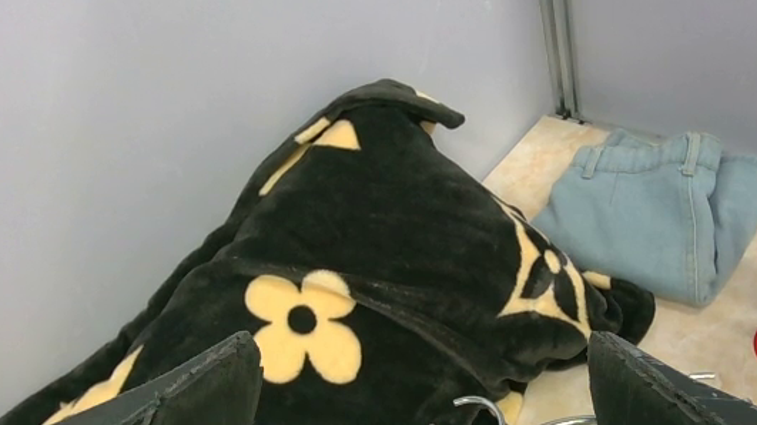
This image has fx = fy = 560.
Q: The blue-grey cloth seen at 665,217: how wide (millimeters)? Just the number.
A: 229
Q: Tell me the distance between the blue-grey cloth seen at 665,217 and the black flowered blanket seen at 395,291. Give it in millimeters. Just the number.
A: 355
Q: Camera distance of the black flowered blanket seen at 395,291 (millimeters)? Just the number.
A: 451
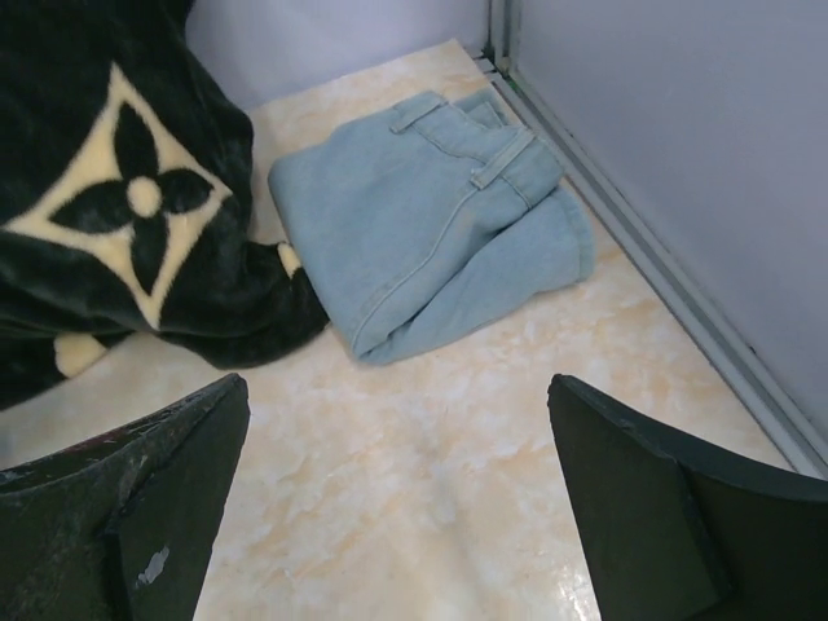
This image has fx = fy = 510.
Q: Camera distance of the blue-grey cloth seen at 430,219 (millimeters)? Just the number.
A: 388
